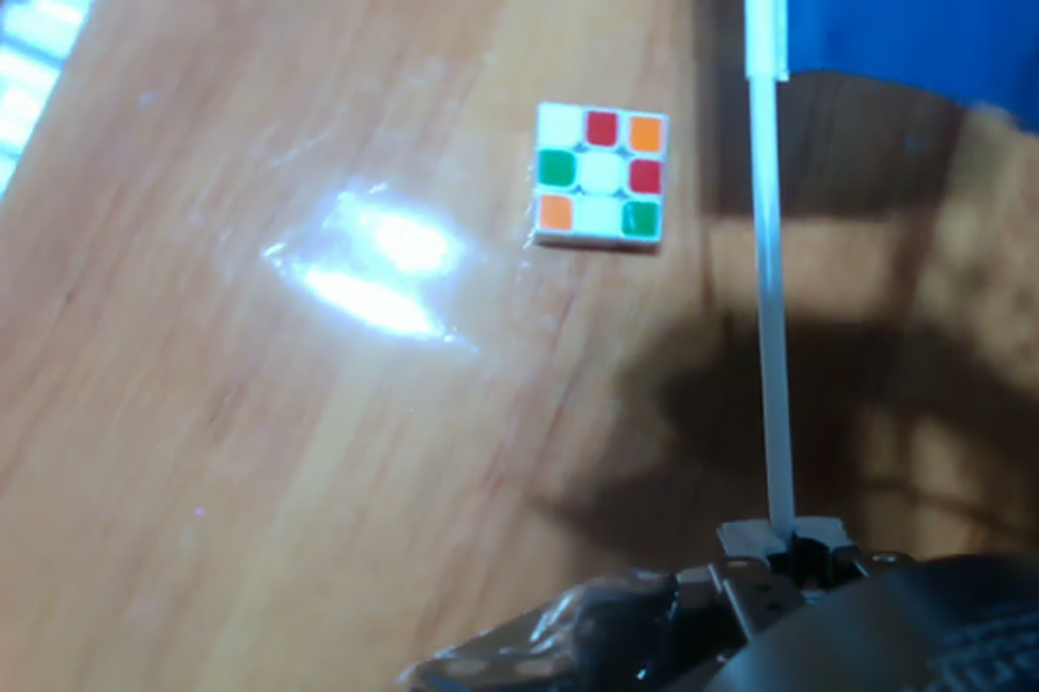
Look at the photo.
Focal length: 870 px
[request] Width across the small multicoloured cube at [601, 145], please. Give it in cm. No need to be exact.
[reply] 6 centimetres
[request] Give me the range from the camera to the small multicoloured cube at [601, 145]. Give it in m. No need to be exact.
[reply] 0.37 metres
